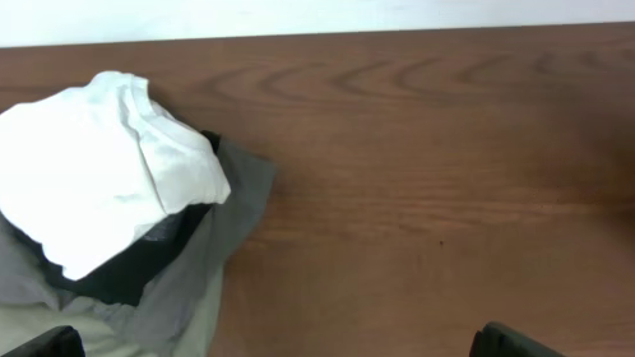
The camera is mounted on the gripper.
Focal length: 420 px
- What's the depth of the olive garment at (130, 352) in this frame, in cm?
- 40.3 cm.
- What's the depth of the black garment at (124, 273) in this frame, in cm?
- 38.5 cm.
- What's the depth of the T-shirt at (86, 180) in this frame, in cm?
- 37.4 cm.
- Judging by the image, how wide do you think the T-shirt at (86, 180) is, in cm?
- 17.8 cm.
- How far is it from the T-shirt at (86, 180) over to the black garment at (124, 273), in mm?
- 92 mm.
